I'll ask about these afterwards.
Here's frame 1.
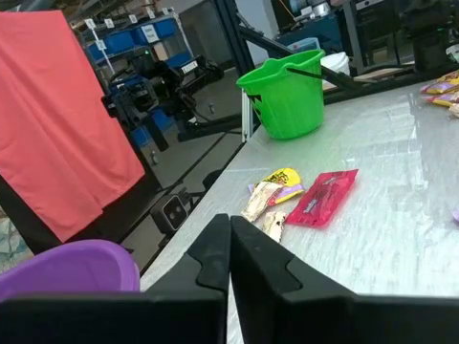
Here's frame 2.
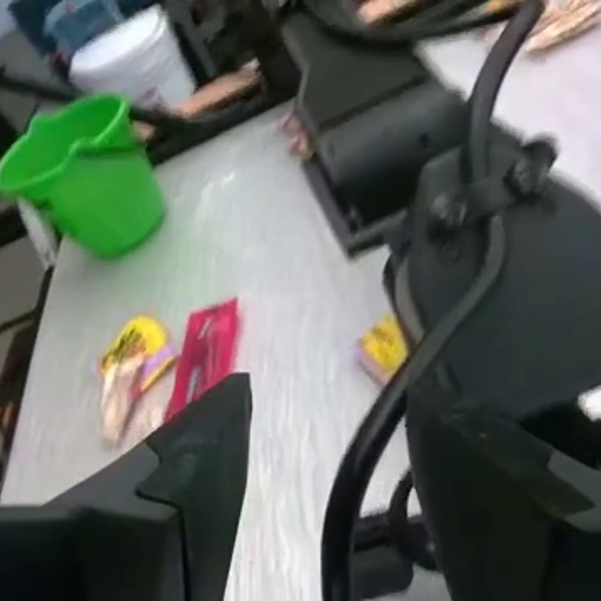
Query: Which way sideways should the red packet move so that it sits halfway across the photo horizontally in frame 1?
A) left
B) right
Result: A) left
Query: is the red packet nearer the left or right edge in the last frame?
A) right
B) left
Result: B) left
